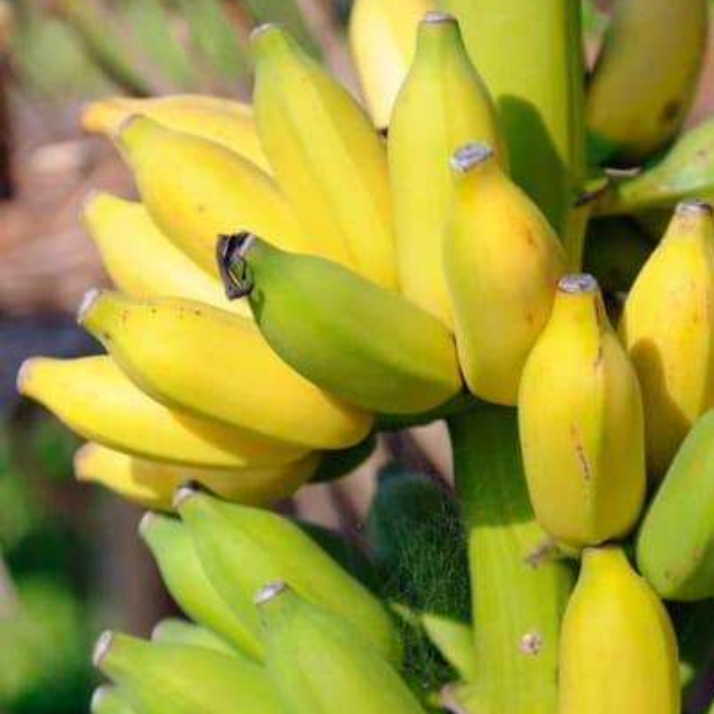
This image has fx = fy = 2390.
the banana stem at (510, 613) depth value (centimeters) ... 87.4
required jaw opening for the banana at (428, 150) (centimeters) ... 3.9
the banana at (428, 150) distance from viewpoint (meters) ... 0.807
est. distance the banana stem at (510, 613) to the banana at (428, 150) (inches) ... 7.0
